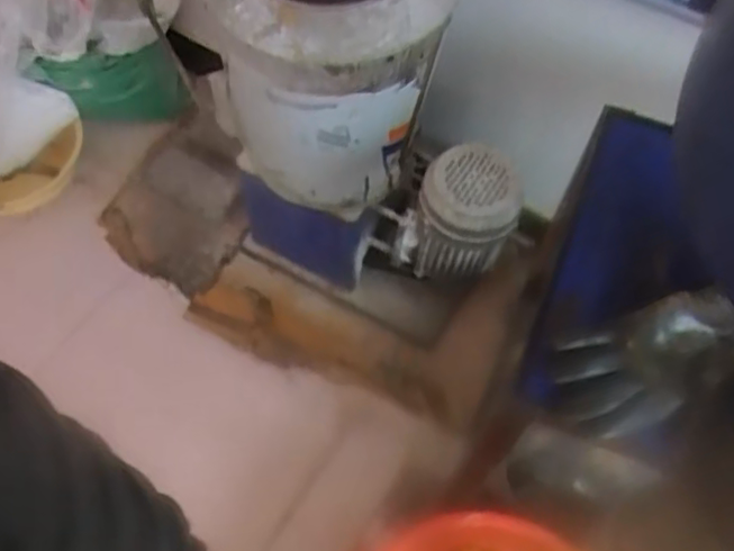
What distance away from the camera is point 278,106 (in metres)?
0.956

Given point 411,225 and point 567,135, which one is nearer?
point 411,225

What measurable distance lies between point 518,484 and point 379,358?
1.193 feet

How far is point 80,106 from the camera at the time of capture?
4.883ft

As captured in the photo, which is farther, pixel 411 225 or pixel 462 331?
pixel 462 331

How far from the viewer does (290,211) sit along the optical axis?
1.276 metres

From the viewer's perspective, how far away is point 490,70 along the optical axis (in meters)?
1.236

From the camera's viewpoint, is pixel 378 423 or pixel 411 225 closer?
pixel 411 225

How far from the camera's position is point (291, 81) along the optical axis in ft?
2.951

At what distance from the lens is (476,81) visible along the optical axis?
49.28 inches

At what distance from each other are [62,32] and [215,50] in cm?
35.5

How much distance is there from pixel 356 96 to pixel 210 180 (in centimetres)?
72.6

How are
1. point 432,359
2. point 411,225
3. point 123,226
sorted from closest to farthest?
point 411,225 → point 432,359 → point 123,226

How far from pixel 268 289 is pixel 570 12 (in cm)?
76.2

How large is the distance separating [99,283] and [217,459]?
45.3 cm

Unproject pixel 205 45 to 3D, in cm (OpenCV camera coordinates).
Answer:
(-36.9, -52.3, 157.6)

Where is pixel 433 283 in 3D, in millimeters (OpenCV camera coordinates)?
(128, 16, 1399)

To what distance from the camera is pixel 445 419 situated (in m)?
1.347

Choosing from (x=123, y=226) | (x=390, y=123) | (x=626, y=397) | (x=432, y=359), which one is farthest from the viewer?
(x=123, y=226)

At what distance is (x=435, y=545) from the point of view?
113.7cm

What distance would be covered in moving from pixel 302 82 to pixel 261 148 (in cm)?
24.8

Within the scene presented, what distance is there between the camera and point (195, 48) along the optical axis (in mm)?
1582

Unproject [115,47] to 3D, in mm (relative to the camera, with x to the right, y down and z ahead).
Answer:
(-536, -484, 1460)
